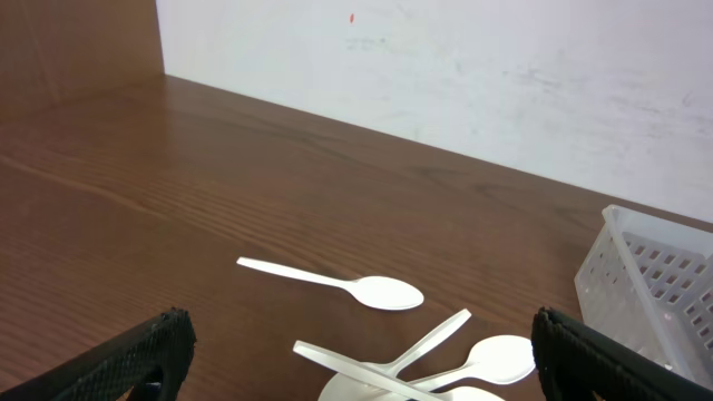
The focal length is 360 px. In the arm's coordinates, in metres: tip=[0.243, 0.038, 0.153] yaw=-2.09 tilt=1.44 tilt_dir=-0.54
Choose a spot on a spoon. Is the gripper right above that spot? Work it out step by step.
Spoon: pixel (387, 294)
Going straight down, the gripper lands: below the image
Offset right in the image ≈ 0.053 m
Offset up in the image ≈ 0.157 m
Image right, in the arm's axes = (cos(yaw), sin(yaw)) = (cos(-2.09), sin(-2.09)) = (-0.496, -0.868)
Image up, in the arm's axes = (-sin(yaw), cos(yaw)) = (0.868, -0.496)
Move = offset right * image right + offset up * image up = 0.053 * (-0.496, -0.868) + 0.157 * (0.868, -0.496) = (0.110, -0.124) m
Goal = tip + move = (0.243, 0.038) + (0.110, -0.124) = (0.353, -0.086) m
Length of the move = sqrt(0.110^2 + (-0.124)^2) = 0.166 m
Lined up (within 0.02 m)? 0.166 >= 0.02, so no
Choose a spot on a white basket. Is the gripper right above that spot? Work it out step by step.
White basket: pixel (666, 285)
Going straight down, the gripper lands: below the image
Offset right in the image ≈ 0.339 m
Offset up in the image ≈ 0.196 m
Image right, in the arm's axes = (cos(yaw), sin(yaw)) = (cos(-2.09), sin(-2.09)) = (-0.496, -0.868)
Image up, in the arm's axes = (-sin(yaw), cos(yaw)) = (0.868, -0.496)
Move = offset right * image right + offset up * image up = 0.339 * (-0.496, -0.868) + 0.196 * (0.868, -0.496) = (0.002, -0.391) m
Goal = tip + move = (0.243, 0.038) + (0.002, -0.391) = (0.245, -0.353) m
Length of the move = sqrt(0.002^2 + (-0.391)^2) = 0.391 m
Lined up (within 0.02 m)? 0.391 >= 0.02, so no
